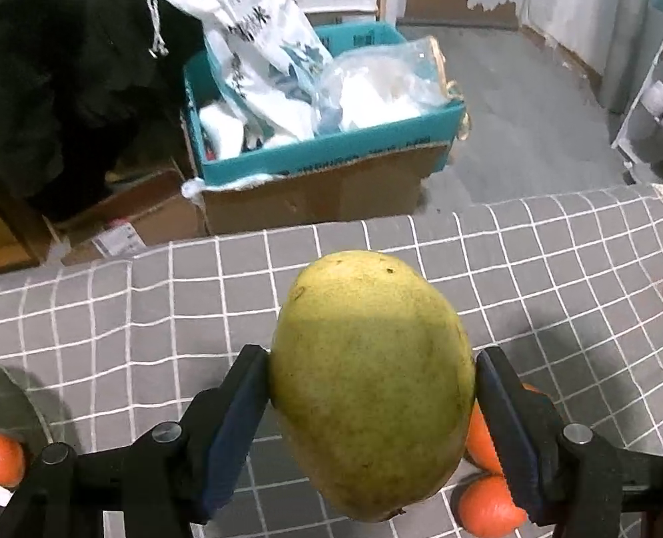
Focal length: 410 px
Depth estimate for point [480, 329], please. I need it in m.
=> Point [480, 329] sits about 0.315 m away.
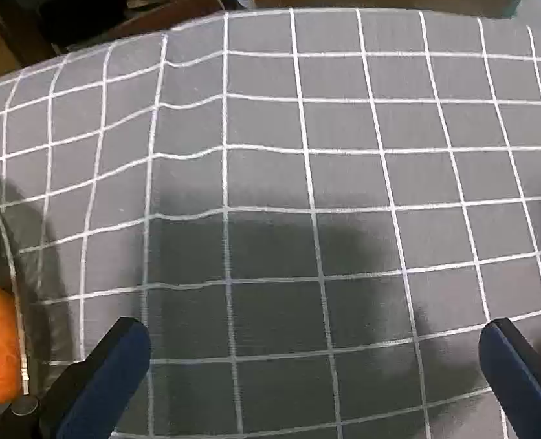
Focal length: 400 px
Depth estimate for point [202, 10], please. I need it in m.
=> Point [202, 10] sits about 0.569 m away.
